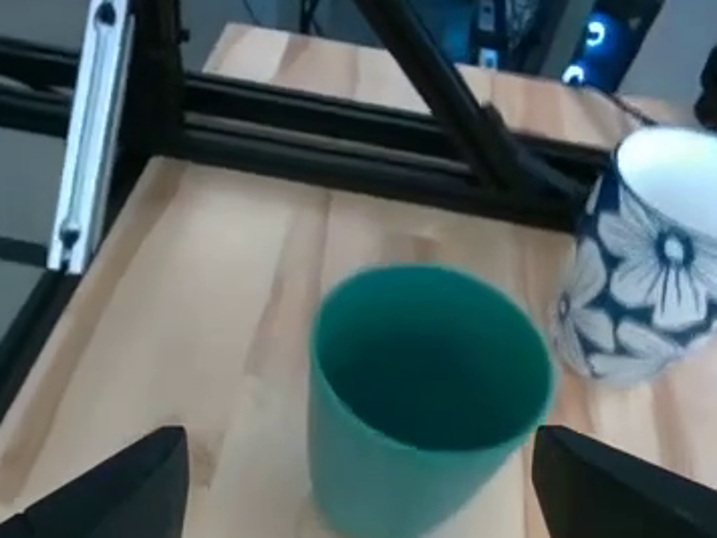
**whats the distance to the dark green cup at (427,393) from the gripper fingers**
I'd put it at 15.3 cm.

